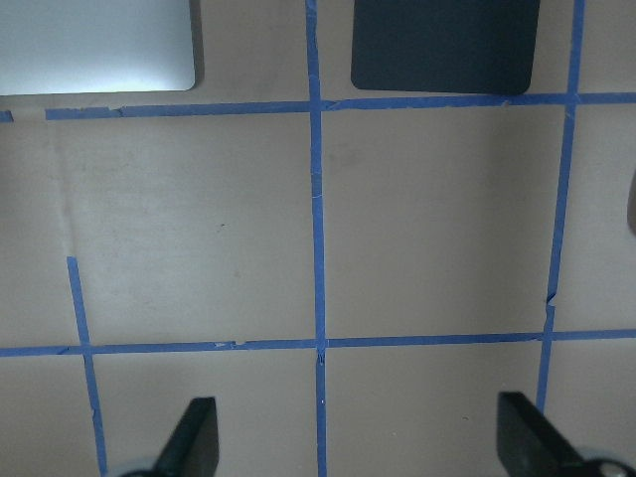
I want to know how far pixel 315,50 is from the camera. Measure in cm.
41.7 cm.
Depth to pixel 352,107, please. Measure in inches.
About 16.9 in from the camera.
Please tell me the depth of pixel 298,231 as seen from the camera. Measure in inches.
18.0 in or so.
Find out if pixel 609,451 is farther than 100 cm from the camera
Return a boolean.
false
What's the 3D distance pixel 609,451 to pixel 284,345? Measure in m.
They're about 0.392 m apart.
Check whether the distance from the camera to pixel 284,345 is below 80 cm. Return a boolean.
true
